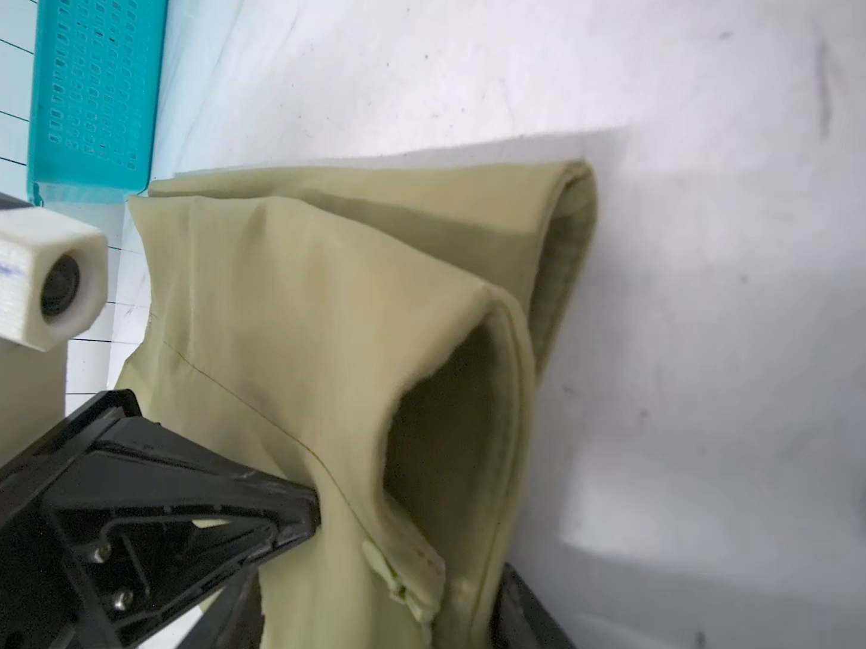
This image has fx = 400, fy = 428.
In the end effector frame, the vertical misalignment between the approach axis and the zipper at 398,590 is 0.2 cm down.
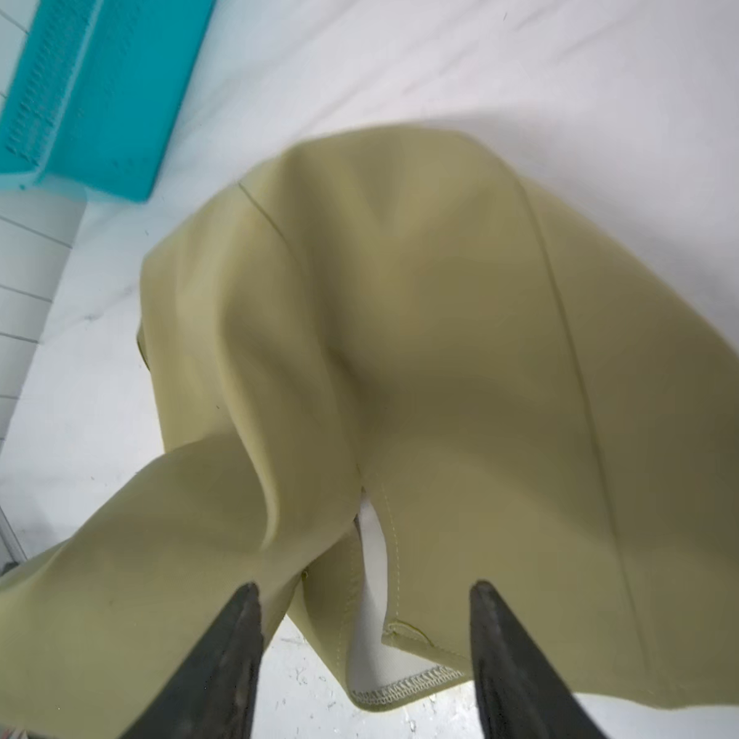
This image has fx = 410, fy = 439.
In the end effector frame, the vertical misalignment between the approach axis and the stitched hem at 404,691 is 14.1 cm down.
